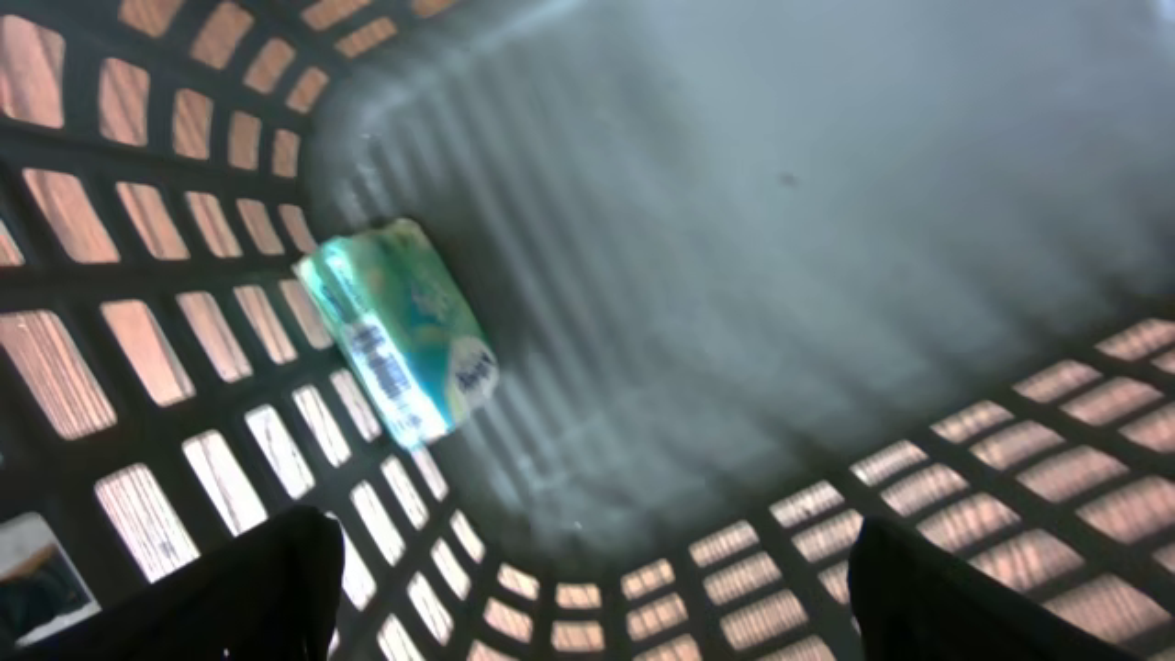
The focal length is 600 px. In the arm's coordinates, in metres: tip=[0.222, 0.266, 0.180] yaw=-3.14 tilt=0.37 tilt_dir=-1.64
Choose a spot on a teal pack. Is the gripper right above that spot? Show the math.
Teal pack: at (397, 314)
Where the gripper would land: (576, 379)
Error right in the picture ≈ -0.062 m
Error up in the picture ≈ 0.030 m
Picture right, in the arm's axes = (cos(yaw), sin(yaw)) = (cos(-3.14), sin(-3.14)) = (-1.000, -0.002)
Picture up, in the arm's axes = (-sin(yaw), cos(yaw)) = (0.002, -1.000)
Move = error right · picture right + error up · picture up = -0.062 · (-1.000, -0.002) + 0.030 · (0.002, -1.000) = (0.062, -0.030) m
Target = tip + move = (0.222, 0.266) + (0.062, -0.030) = (0.284, 0.236) m
Length of the move = √(0.062² + (-0.030)²) = 0.069 m
Lined up (within 0.02 m)? 0.069 ≥ 0.02, so no
